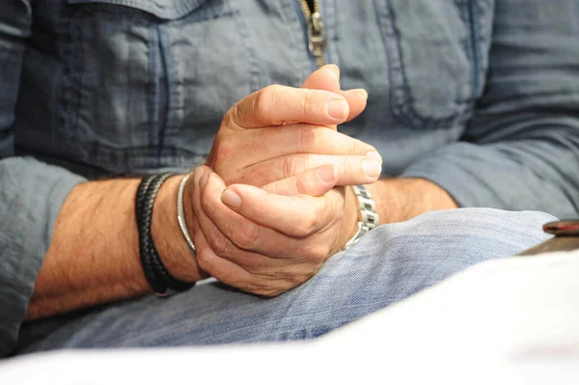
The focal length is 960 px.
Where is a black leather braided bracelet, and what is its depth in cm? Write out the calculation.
Pixel: (146, 238)
Edge pixels: (144, 178), (162, 295)
Size in pixels = √((162 − 144)² + (295 − 178)²) = 118 px
True size ≈ 7.4 cm
Depth = focal length × true size ÷ size in pixels = 960 × 7.4 ÷ 118 = 60.2 cm
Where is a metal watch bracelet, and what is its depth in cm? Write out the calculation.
Pixel: (365, 213)
Edge pixels: (355, 243), (367, 189)
Size in pixels = √((367 − 355)² + (243 − 189)²) = 55 px
True size ≈ 3.5 cm
Depth = focal length × true size ÷ size in pixels = 960 × 3.5 ÷ 55 = 61.1 cm
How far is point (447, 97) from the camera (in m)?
0.74
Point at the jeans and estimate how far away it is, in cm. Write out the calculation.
Pixel: (310, 301)
Edge pixels: (16, 351), (549, 220)
Size in pixels = √((549 − 16)² + (351 − 220)²) = 549 px
True size ≈ 30.1 cm
Depth = focal length × true size ÷ size in pixels = 960 × 30.1 ÷ 549 = 52.6 cm
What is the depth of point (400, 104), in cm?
72.9
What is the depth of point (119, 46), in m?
0.63
